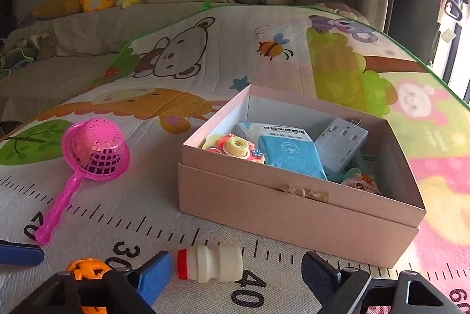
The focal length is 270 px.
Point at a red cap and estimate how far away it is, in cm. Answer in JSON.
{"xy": [181, 256], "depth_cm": 18.2}
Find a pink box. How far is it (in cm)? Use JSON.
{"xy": [359, 225], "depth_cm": 18.7}
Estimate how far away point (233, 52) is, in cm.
55.2
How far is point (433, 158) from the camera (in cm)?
32.3
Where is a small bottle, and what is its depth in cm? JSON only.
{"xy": [201, 263], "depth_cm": 17.9}
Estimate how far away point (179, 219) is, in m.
0.233
